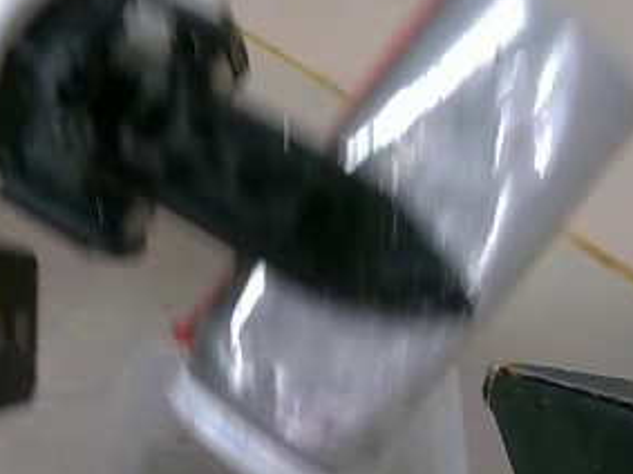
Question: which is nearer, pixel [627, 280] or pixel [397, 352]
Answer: pixel [397, 352]

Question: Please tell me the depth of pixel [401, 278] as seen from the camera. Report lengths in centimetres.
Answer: 17.7

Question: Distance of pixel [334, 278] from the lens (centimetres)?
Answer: 17.9

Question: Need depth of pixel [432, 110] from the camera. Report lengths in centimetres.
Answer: 19.0

